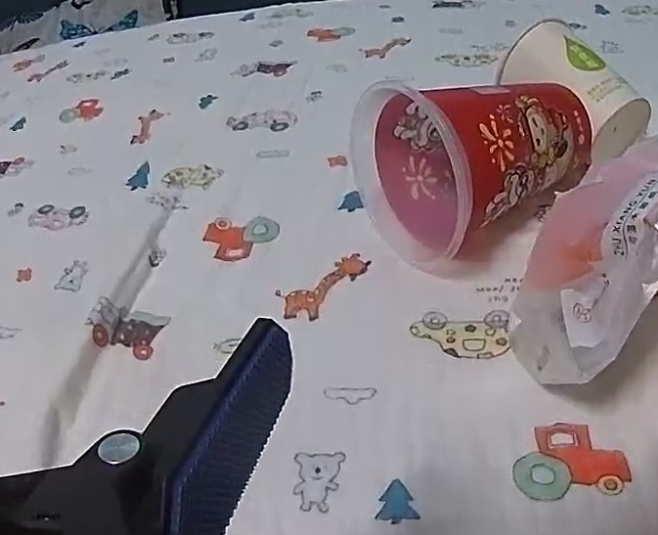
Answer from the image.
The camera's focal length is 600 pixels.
Weighing the red cartoon cup @ x=474, y=168 against the point at x=325, y=265 for camera distance, the nearer is the red cartoon cup @ x=474, y=168.
Relative to the camera, the point at x=25, y=19 sits at a depth of 1276 millimetres.
Of the point at x=174, y=27 and the point at x=82, y=298, the camera is closer to the point at x=82, y=298.
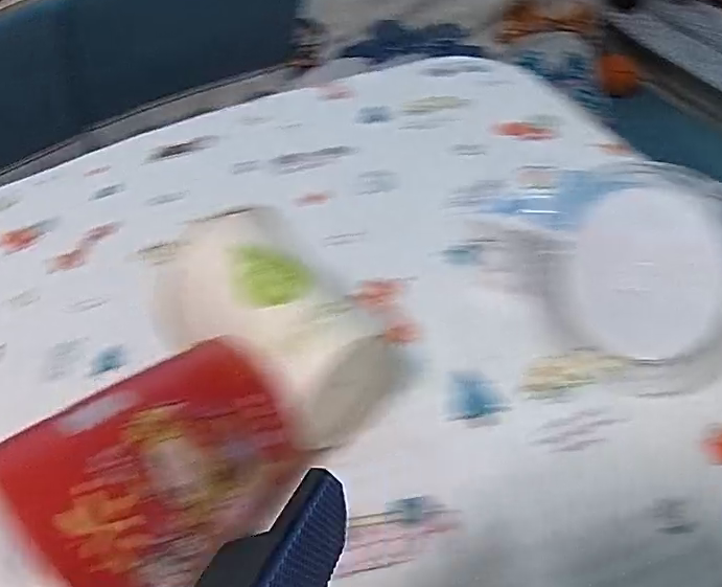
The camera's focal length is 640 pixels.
Weighing the red packet @ x=139, y=490 against the white lid @ x=646, y=280 for camera distance, the nearer is the red packet.
Relative to the camera, the point at x=283, y=451 sits at a depth of 223 millimetres.
Of the paper cup @ x=285, y=312 and the point at x=40, y=190, the camera is closer to the paper cup @ x=285, y=312.
